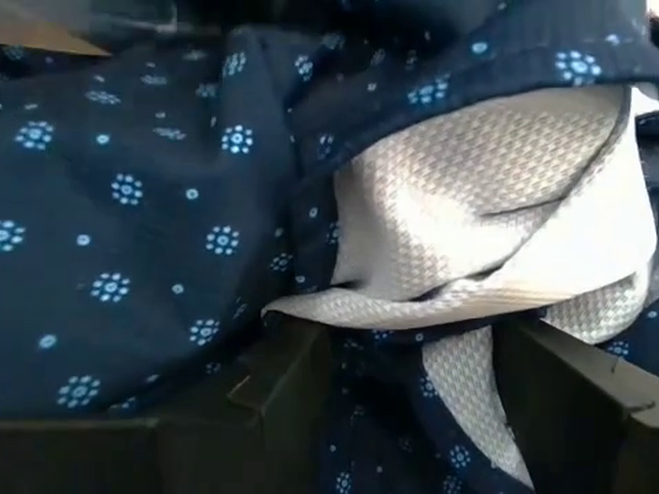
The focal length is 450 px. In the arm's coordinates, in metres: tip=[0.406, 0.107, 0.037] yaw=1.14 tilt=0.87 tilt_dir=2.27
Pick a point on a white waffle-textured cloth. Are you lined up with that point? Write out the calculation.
White waffle-textured cloth: at (512, 206)
Where the gripper would land if lowered straight down: (412, 324)
Offset right in the image ≈ 0.001 m
Offset up in the image ≈ 0.016 m
Image right, in the arm's axes = (cos(yaw), sin(yaw)) = (cos(1.14), sin(1.14)) = (0.418, 0.909)
Image up, in the arm's axes = (-sin(yaw), cos(yaw)) = (-0.909, 0.418)
Move = offset right · image right + offset up · image up = 0.001 · (0.418, 0.909) + 0.016 · (-0.909, 0.418) = (-0.014, 0.008) m
Goal = tip + move = (0.406, 0.107) + (-0.014, 0.008) = (0.392, 0.115) m
Length of the move = √((-0.014)² + 0.008²) = 0.016 m
Lined up (within 0.02 m)? 0.016 < 0.02, so yes
